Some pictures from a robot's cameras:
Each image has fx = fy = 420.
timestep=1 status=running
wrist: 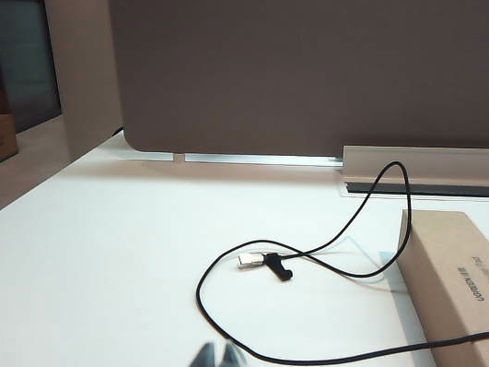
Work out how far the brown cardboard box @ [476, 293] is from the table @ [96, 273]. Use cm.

37.5 cm

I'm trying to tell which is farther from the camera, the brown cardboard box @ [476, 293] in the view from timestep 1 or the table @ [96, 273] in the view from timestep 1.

the table

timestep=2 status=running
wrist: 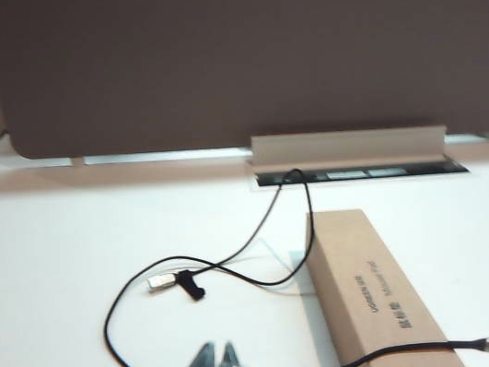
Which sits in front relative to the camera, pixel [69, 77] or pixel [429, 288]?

pixel [429, 288]

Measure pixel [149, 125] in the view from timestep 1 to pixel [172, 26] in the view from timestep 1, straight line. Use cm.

19.2 cm

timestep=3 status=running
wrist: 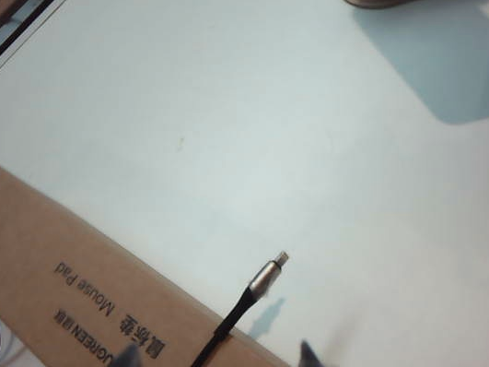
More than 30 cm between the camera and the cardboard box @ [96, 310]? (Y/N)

N

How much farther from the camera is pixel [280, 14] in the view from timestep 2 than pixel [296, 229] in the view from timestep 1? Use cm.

12.2 cm

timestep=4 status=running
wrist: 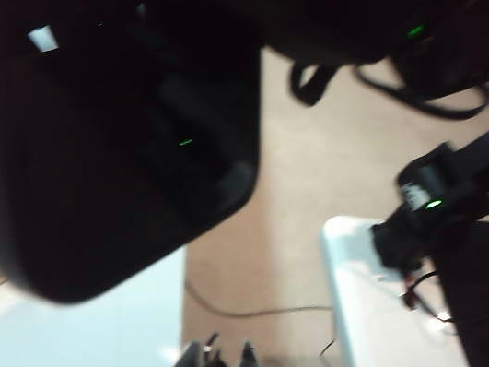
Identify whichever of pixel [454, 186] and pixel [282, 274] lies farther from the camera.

pixel [282, 274]

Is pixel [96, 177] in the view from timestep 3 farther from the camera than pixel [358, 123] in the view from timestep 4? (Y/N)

N

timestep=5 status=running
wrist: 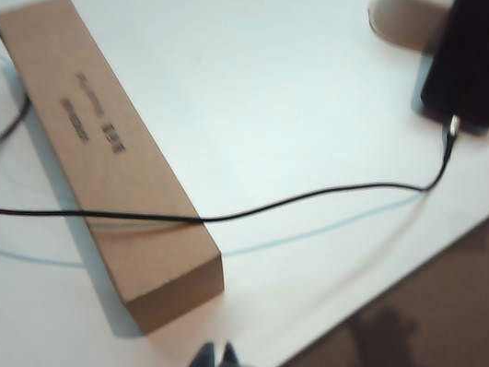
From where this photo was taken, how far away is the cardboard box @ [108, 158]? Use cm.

29.9 cm

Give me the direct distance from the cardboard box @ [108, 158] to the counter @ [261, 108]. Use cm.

17.8 cm

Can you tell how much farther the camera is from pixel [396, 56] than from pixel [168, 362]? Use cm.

18.5 cm

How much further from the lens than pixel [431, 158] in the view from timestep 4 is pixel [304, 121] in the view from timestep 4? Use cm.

147.0 cm

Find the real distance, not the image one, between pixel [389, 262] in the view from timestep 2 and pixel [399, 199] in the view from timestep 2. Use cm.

28.5 cm

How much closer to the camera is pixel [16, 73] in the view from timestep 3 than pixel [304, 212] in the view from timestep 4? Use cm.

107.2 cm

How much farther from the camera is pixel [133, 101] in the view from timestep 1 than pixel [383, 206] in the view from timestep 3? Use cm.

52.8 cm

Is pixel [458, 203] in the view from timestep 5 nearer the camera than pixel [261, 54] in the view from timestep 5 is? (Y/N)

Y

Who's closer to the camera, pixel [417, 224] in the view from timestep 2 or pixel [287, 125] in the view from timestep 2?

pixel [417, 224] in the view from timestep 2

